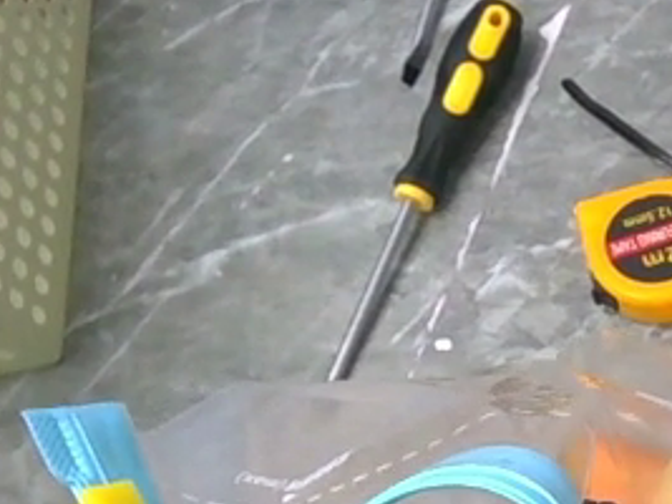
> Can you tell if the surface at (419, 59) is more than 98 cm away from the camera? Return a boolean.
false
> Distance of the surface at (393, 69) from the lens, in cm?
53.4 cm
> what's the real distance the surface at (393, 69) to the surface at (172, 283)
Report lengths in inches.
5.6 in
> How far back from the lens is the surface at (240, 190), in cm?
53.3 cm
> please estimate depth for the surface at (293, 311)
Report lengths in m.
0.491 m
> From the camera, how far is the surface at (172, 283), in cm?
52.2 cm
